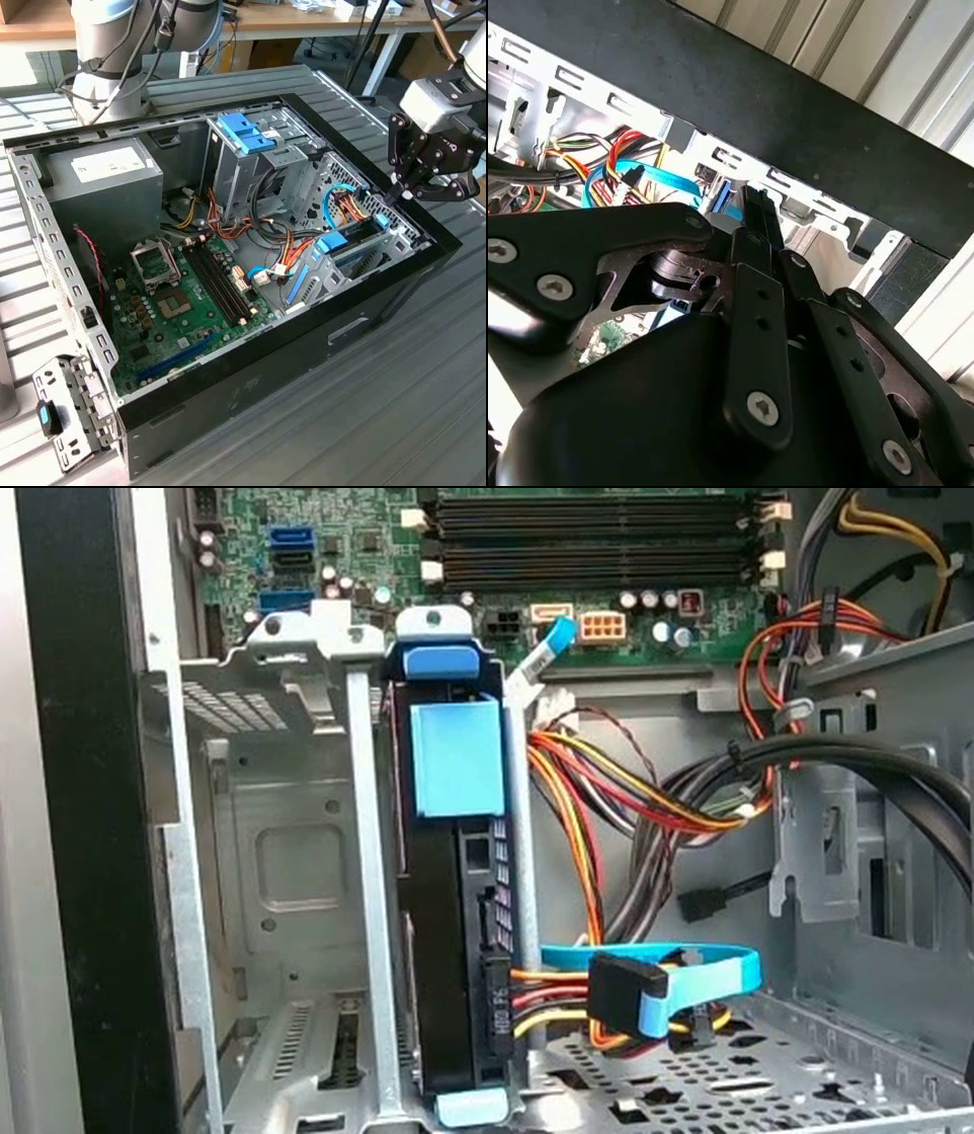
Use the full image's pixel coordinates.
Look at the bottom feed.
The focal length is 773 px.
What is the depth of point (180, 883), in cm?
16.2
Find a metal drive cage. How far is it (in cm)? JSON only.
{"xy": [277, 881], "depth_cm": 32.6}
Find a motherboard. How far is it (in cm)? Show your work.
Pixel: (581, 532)
Opposite edges: (192, 532), (775, 532)
Apparent size = 775 − 192 = 583 px
Real size ≈ 23.4 cm
Distance = focal length × real size ÷ apparent size = 773 × 23.4 ÷ 583 = 31.0 cm
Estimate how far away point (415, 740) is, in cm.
17.5
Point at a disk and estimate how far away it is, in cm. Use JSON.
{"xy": [458, 937], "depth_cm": 18.5}
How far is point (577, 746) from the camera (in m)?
0.263
